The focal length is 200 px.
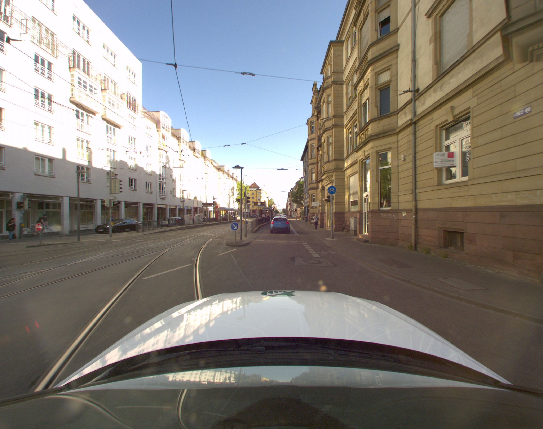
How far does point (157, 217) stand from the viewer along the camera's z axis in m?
32.2

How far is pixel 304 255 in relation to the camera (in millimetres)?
7177

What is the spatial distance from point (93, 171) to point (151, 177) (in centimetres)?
977

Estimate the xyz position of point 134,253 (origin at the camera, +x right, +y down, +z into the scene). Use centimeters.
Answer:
(-515, 145, 741)

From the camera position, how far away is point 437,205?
7401mm

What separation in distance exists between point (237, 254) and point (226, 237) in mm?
5635

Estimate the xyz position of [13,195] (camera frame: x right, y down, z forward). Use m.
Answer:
(-19.64, -1.34, 15.23)

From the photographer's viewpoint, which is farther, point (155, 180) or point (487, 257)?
point (155, 180)

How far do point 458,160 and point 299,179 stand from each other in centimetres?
6366

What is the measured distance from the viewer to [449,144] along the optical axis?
7.54 m

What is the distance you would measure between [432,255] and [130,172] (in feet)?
106

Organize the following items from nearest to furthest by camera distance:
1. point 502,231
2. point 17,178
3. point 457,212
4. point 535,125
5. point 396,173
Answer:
point 535,125
point 502,231
point 457,212
point 396,173
point 17,178

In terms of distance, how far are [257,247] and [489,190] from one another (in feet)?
24.6

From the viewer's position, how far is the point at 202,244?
31.9 feet

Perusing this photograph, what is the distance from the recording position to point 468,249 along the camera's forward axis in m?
6.19

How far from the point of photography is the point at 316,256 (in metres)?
7.05

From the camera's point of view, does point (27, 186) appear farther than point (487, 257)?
Yes

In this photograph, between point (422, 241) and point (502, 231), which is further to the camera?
point (422, 241)

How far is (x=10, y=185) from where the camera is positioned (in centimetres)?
1490

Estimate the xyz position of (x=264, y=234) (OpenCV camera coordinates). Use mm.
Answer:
(-806, 1624, 15744)

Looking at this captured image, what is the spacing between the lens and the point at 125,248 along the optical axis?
8806 mm

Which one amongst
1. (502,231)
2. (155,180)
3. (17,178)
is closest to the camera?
(502,231)

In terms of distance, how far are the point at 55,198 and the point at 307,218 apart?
35.0 m
